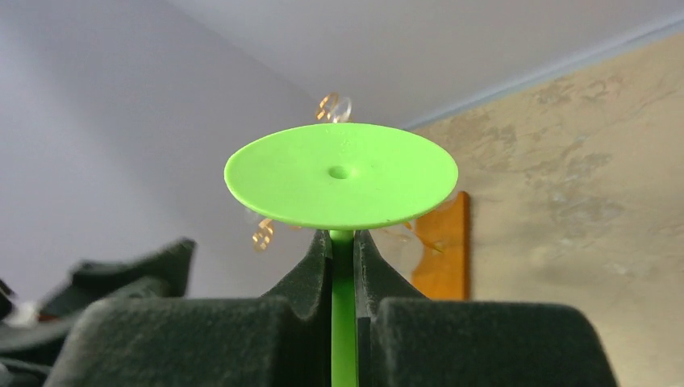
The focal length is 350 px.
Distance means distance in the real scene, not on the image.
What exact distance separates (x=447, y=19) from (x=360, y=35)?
174 millimetres

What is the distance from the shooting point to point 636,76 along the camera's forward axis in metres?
0.508

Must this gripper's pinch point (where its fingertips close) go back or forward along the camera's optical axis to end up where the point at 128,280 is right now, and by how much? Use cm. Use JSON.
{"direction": "forward", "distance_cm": 16.8}

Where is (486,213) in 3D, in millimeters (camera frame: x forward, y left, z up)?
(625, -247, -25)

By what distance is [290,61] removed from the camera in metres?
0.847

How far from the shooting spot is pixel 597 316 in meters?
0.426

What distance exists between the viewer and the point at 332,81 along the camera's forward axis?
873 mm

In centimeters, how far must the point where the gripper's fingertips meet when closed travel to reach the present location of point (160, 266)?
24.0

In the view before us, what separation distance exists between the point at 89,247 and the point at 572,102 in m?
0.907

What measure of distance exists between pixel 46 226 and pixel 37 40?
0.348 meters

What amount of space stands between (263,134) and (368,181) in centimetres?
81.4

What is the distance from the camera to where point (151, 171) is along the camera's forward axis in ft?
2.410

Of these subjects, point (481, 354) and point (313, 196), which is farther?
point (313, 196)

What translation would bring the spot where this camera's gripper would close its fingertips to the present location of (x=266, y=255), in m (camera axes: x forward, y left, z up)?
(0.706, 0.199, -0.123)

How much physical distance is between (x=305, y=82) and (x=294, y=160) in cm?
84.8

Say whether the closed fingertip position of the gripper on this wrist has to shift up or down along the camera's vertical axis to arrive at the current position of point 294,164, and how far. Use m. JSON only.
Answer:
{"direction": "up", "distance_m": 0.027}

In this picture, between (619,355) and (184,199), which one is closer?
(619,355)

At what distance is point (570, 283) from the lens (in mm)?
465

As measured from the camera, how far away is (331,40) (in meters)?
0.741

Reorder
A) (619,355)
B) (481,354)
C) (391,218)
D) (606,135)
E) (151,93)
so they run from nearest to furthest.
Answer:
(481,354)
(391,218)
(619,355)
(606,135)
(151,93)

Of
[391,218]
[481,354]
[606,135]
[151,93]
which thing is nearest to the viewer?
[481,354]

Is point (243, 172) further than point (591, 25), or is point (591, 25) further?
point (591, 25)

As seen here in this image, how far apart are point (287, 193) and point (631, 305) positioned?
0.476 m

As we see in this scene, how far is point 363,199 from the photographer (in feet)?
0.339

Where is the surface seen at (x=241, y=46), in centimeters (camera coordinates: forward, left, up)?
(84.4, 25.9, 37.1)

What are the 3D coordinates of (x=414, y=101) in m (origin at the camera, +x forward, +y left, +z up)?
(0.857, -0.160, 0.238)

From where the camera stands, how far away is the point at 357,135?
13.7 cm
